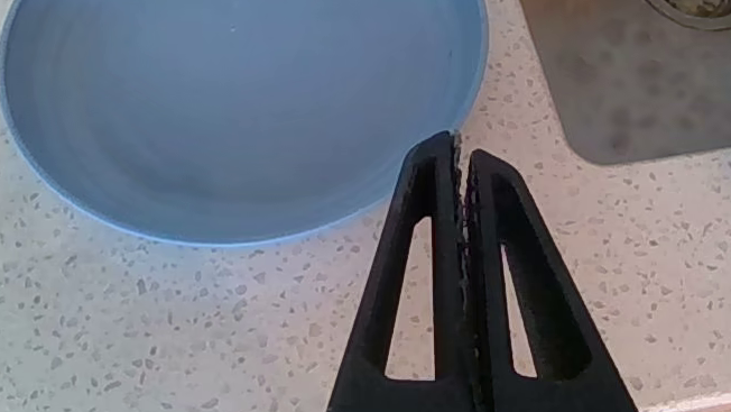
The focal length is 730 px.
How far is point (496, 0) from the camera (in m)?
0.341
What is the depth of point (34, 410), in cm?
24.9
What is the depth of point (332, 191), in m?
0.283
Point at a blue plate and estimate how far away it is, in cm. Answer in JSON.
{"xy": [244, 42], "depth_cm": 32.0}
